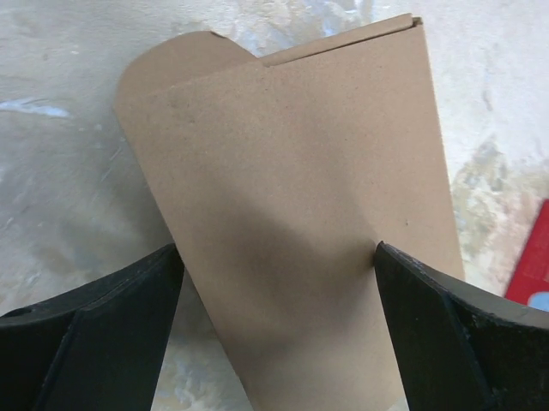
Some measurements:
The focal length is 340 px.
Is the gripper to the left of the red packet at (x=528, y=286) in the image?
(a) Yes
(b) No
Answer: (a) Yes
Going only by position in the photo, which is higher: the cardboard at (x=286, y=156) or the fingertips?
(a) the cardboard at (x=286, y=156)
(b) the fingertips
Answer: (a) the cardboard at (x=286, y=156)
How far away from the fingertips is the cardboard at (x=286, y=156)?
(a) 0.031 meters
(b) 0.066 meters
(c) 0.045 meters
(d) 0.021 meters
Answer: (c) 0.045 meters
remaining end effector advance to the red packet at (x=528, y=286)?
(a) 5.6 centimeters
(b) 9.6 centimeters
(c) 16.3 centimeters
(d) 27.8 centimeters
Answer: (a) 5.6 centimeters
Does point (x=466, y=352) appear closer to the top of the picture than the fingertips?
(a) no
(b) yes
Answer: (a) no
